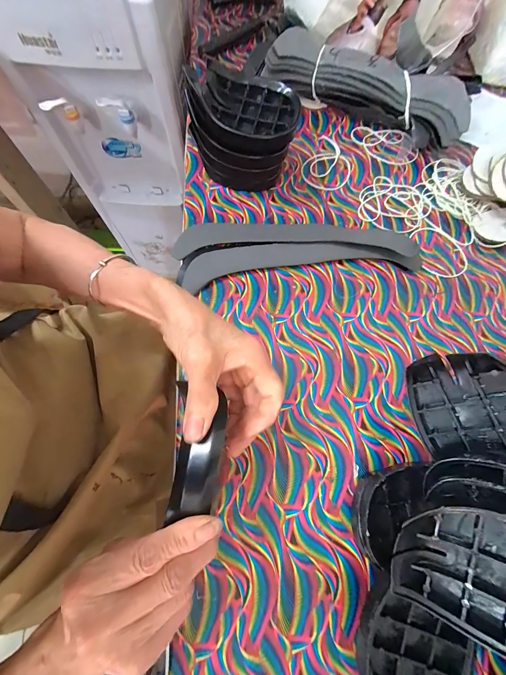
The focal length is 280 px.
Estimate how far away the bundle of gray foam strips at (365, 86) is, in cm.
41.5
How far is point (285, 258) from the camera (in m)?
0.350
